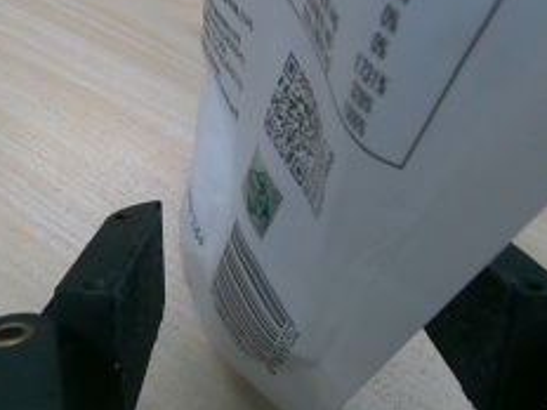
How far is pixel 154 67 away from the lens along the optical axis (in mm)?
193

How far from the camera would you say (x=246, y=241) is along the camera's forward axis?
0.10 m

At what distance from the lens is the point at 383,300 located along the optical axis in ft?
0.24

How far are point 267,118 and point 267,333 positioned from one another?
0.141ft

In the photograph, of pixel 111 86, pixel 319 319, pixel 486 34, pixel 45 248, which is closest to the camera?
pixel 486 34

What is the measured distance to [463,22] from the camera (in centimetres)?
4.3

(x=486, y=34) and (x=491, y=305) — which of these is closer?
(x=486, y=34)

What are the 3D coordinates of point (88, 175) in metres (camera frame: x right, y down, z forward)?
(-0.059, -0.009, 0.159)

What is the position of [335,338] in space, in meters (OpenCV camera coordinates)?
(0.010, 0.022, 0.086)

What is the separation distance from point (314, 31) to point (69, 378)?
5.6 cm

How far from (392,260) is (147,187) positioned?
109 millimetres

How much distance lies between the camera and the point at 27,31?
0.20 m

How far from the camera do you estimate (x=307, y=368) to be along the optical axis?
10.0 cm

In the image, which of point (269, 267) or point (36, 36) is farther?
point (36, 36)

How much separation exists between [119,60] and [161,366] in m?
0.12

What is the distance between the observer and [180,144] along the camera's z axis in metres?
0.17

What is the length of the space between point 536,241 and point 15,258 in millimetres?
158

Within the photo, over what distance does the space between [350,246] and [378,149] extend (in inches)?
0.69

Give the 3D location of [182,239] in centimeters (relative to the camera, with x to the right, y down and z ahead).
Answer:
(-2.6, 1.0, 14.6)

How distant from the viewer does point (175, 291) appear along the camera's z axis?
14.1 cm

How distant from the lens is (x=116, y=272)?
73 mm

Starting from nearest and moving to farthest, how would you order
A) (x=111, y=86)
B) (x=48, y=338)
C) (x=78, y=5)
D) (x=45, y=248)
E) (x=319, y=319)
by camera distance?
(x=48, y=338) < (x=319, y=319) < (x=45, y=248) < (x=111, y=86) < (x=78, y=5)

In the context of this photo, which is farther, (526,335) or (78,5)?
(78,5)
